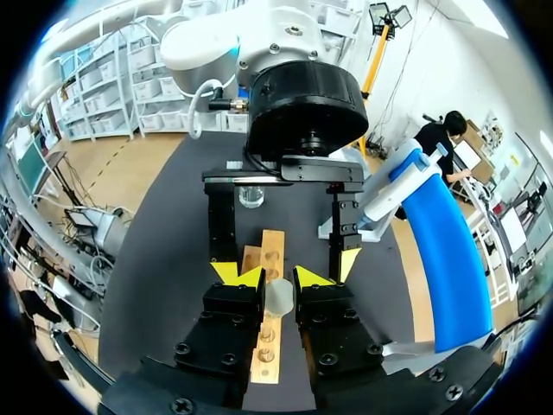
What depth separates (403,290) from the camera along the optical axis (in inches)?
12.79

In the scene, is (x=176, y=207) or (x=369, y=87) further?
(x=369, y=87)

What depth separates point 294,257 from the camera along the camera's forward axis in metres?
0.36

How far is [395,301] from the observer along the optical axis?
30.7cm

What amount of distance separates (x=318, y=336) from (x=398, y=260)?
44.2 centimetres

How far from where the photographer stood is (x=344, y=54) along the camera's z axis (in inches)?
54.71

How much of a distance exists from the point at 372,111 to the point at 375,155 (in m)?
0.62

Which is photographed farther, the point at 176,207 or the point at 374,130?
the point at 374,130

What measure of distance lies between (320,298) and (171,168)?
55.1 centimetres

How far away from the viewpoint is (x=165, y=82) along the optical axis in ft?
4.34

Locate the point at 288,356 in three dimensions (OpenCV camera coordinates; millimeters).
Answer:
(14, 266, 230)

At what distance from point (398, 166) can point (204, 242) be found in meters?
0.38

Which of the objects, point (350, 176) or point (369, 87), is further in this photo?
point (369, 87)

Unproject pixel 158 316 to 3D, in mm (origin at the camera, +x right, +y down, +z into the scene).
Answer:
(-227, 213, 233)

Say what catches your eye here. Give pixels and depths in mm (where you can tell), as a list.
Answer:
- beaker (251, 197)
- wooden rack (274, 246): 279 mm
- test tube (278, 299)

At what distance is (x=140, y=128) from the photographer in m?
1.71

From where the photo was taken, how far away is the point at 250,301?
0.238 feet

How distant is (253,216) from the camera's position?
0.41 meters
